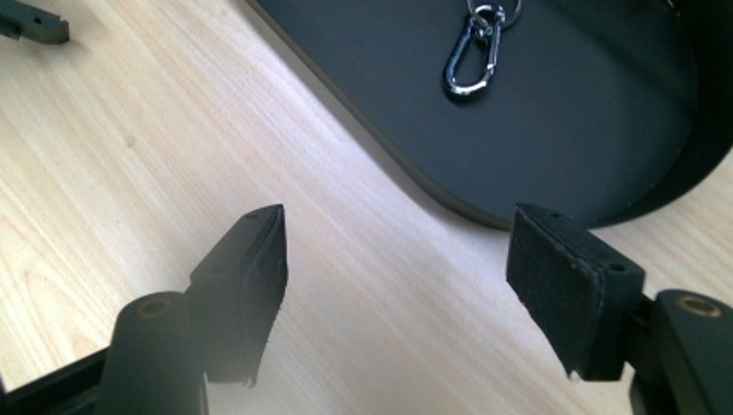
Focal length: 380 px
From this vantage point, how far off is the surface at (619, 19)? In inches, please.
It's roughly 7.1 inches from the lens.
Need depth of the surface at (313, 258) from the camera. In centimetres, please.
The depth is 17.8 centimetres.
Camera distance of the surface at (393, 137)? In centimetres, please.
It's about 17.0 centimetres away.
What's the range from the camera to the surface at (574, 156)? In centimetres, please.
The camera is 17.4 centimetres from the surface at (574, 156).
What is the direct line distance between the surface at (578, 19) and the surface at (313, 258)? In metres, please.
Estimated: 0.173 metres.
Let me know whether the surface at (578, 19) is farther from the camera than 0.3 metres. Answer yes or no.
No
